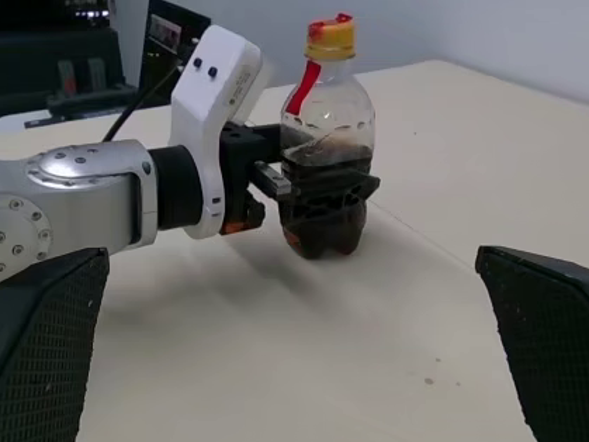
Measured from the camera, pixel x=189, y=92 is 304mm away.
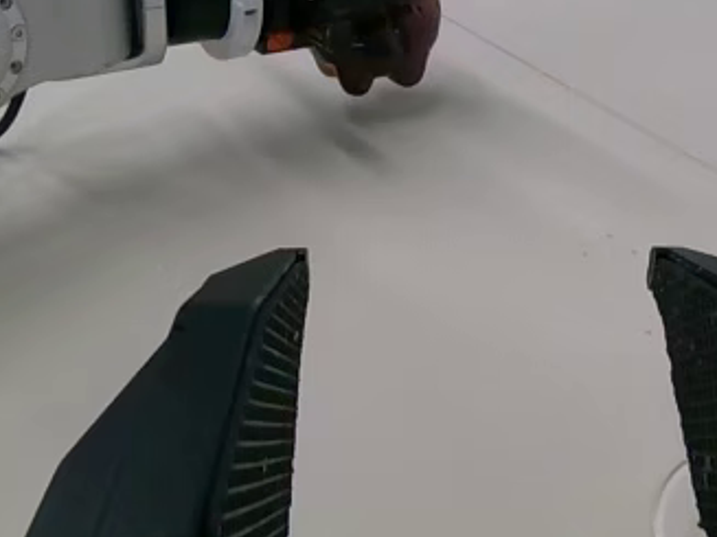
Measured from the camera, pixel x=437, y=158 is 413mm away.
